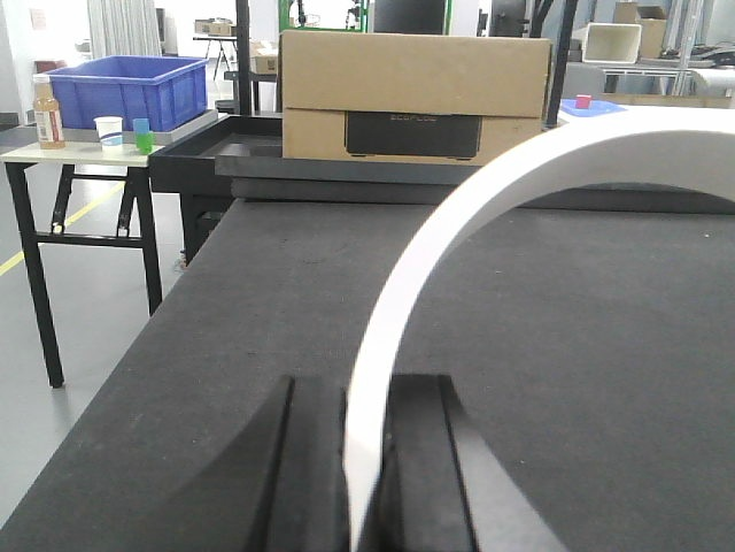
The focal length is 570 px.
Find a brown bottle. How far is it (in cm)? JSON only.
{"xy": [44, 104], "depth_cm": 154.6}
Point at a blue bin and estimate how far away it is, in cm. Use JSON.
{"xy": [131, 86], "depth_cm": 156.0}
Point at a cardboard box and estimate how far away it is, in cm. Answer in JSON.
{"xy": [402, 98], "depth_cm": 99.1}
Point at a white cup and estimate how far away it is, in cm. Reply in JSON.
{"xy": [108, 125], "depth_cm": 153.8}
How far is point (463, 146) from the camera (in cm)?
102.0
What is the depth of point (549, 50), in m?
0.95
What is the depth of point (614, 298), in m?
0.72
